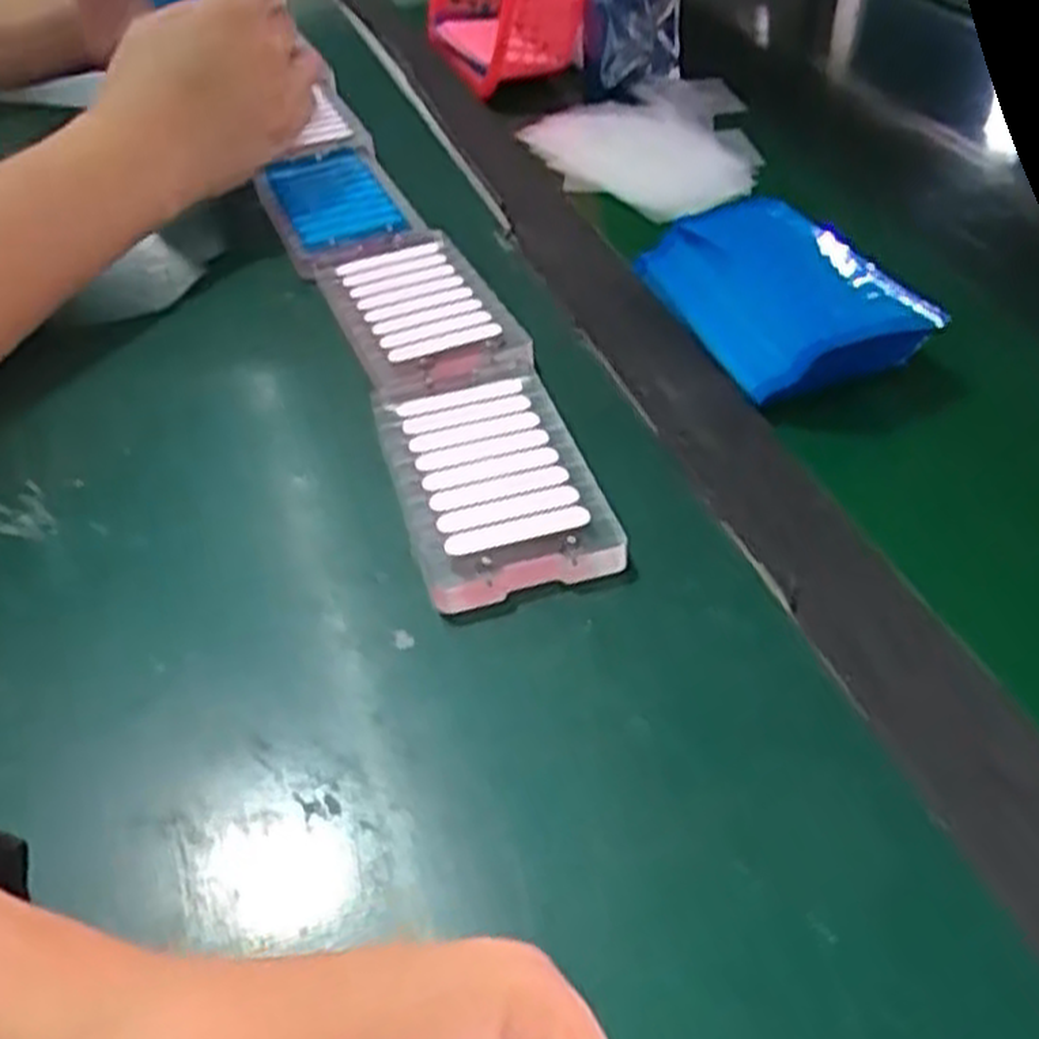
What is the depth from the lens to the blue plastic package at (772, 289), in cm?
45.9
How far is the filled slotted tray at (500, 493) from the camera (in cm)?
39.4
